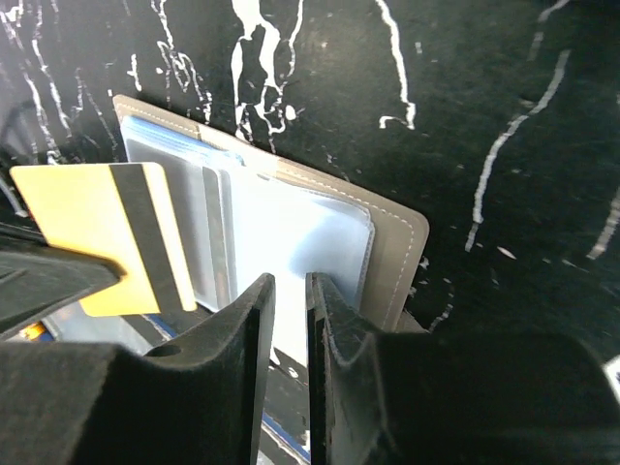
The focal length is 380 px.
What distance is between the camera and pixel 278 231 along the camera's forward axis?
0.150m

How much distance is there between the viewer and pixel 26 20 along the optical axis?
21.3 centimetres

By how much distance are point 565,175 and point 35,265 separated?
190 millimetres

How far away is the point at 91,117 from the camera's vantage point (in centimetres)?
21.9

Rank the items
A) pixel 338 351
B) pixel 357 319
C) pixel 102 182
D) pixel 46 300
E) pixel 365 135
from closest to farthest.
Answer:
pixel 338 351, pixel 357 319, pixel 365 135, pixel 102 182, pixel 46 300

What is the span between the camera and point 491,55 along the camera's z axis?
85 millimetres

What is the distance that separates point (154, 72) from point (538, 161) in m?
0.151

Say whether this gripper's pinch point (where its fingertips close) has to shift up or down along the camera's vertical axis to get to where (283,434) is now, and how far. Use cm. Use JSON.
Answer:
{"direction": "down", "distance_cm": 11.9}

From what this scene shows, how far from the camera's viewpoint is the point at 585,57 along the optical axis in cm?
7.5

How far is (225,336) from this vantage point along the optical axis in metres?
0.083

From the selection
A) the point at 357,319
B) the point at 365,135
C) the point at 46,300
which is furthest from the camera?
the point at 46,300

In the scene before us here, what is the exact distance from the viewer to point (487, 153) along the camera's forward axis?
0.095 meters

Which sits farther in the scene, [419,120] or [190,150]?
[190,150]

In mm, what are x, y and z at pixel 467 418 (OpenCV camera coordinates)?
(12, 14, 30)

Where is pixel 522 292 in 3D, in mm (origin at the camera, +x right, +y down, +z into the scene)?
(59, 16, 106)

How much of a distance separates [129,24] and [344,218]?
0.124m

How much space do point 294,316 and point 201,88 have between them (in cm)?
10.4

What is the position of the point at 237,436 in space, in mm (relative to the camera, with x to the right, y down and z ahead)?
(-16, 43, 81)

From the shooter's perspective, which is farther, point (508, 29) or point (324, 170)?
point (324, 170)

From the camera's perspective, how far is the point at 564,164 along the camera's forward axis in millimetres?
86

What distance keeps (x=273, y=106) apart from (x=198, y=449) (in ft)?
0.347

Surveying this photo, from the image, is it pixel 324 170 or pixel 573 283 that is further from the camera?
pixel 324 170

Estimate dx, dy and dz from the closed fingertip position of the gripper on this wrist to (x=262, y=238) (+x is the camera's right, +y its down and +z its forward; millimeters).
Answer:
(-12, -16, 8)

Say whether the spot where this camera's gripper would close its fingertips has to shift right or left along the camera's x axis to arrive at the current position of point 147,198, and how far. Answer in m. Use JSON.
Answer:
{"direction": "left", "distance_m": 0.059}

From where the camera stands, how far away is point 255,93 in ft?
0.437

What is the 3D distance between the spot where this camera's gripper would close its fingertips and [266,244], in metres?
0.018

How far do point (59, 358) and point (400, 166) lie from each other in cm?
9.8
